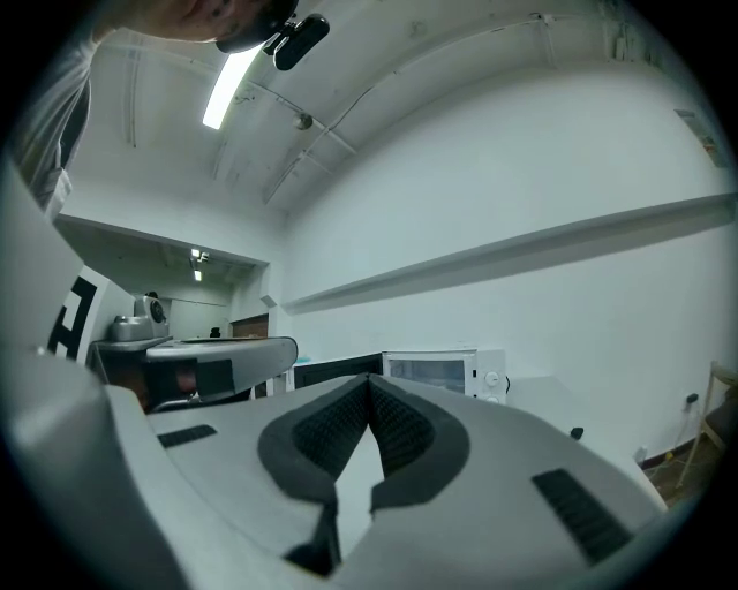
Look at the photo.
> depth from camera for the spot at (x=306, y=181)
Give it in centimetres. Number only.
198
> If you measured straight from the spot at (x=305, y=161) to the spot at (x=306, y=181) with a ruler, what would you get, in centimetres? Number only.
32
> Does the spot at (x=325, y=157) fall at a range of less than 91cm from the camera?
no
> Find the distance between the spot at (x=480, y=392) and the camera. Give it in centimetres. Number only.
39
